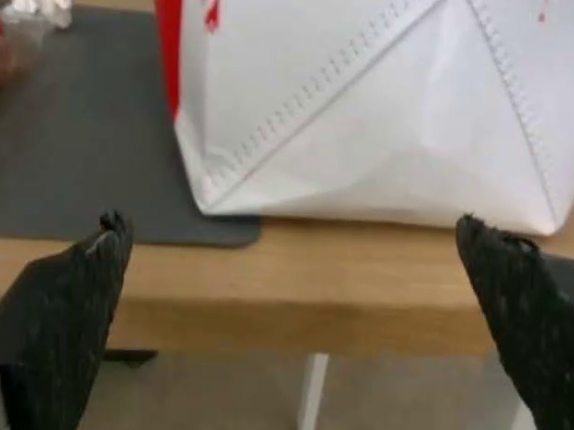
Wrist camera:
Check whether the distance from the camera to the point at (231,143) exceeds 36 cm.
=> No.
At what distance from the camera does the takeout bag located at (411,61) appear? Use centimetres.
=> ~20.4 cm.
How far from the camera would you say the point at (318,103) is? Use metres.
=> ~0.207 m.
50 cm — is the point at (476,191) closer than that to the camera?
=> Yes.
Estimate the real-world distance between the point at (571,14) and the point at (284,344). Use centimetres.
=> ~16.9 cm.
